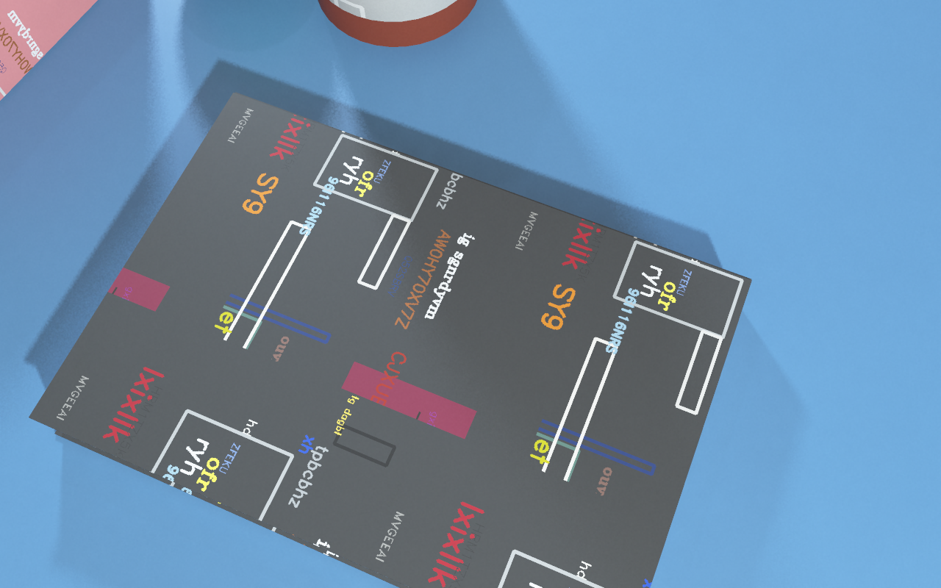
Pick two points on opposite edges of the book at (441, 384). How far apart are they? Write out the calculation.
Real size: about 19.2 cm
Edges: (122, 269), (687, 474)
Size in pixels = sqrt((687 - 122)^2 + (474 - 269)^2) = 601 px
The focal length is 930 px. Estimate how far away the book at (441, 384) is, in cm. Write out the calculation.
Distance = focal length * real size / size in pixels = 930 * 19.2 / 601 = 29.7 cm
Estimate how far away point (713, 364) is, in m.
0.291
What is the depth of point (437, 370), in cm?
29.1
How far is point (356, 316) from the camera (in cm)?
29.8
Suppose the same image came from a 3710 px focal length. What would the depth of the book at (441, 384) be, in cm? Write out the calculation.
Distance = focal length * real size / size in pixels = 3710 * 19.2 / 601 = 118.5 cm
